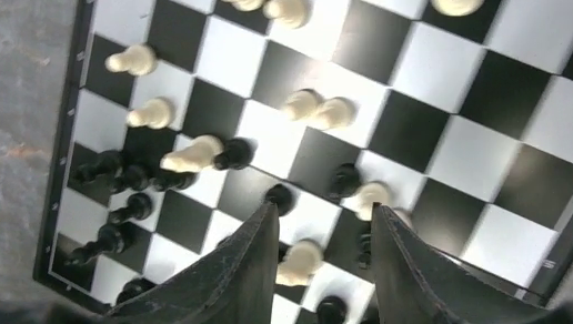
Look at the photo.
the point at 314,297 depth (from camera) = 25.8 cm
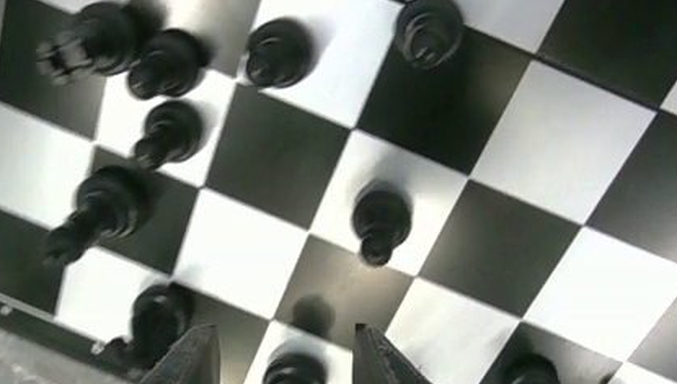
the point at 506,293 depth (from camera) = 19.2 cm
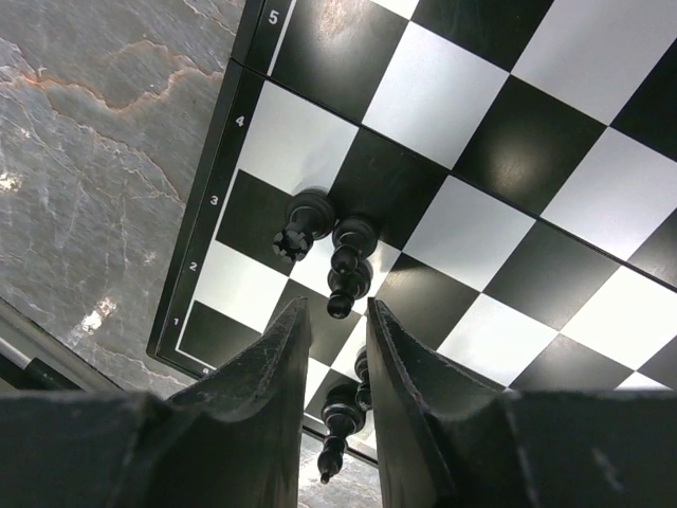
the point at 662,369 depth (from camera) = 15.9 cm
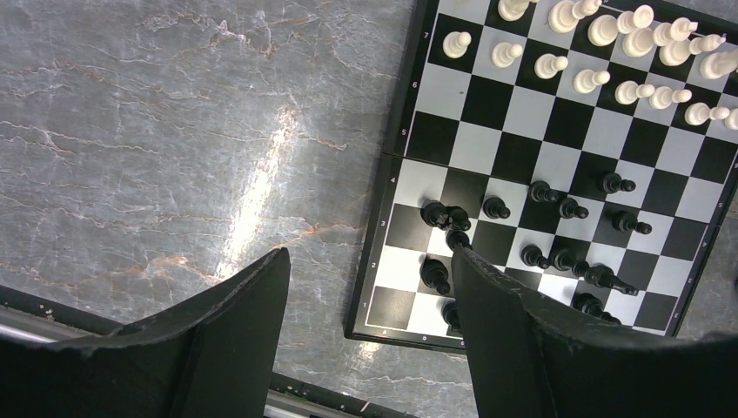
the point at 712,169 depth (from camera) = 28.8 cm
